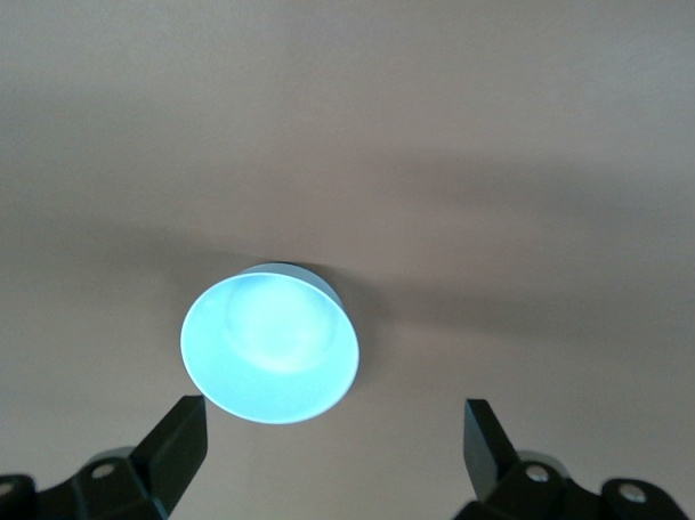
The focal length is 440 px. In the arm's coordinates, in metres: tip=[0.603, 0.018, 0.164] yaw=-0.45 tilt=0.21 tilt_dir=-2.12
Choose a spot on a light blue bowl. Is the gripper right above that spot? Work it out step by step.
Light blue bowl: at (269, 342)
Where the gripper would land: (355, 256)
Offset right in the image ≈ -0.068 m
Offset up in the image ≈ -0.071 m
Image right, in the arm's axes = (cos(yaw), sin(yaw)) = (cos(-0.45), sin(-0.45)) = (0.900, -0.435)
Image up, in the arm's axes = (-sin(yaw), cos(yaw)) = (0.435, 0.900)
Move = offset right × image right + offset up × image up = -0.068 × (0.900, -0.435) + (-0.071) × (0.435, 0.900) = (-0.092, -0.034) m
Goal = tip + move = (0.603, 0.018) + (-0.092, -0.034) = (0.511, -0.016) m
Distance to move = √((-0.092)² + (-0.034)²) = 0.098 m
Lined up (within 0.02 m)? 0.098 ≥ 0.02, so no
